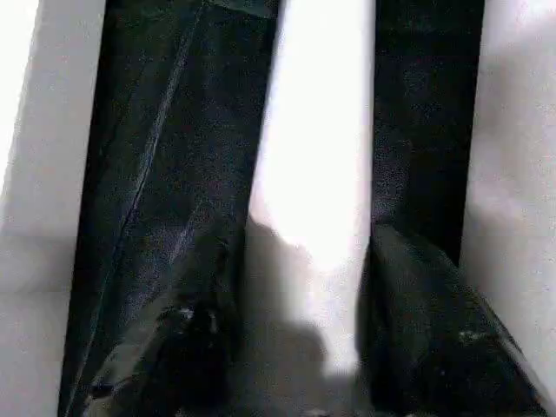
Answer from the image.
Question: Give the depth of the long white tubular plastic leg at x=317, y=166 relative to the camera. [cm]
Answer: about 9.7 centimetres

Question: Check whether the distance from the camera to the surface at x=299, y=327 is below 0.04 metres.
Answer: nope

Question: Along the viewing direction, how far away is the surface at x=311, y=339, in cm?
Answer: about 8.8 centimetres

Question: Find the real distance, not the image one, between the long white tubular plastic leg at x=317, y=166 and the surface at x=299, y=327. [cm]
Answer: about 4.5 centimetres

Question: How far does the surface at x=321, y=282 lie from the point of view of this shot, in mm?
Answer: about 90 millimetres

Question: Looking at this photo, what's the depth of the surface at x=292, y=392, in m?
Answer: about 0.086 metres

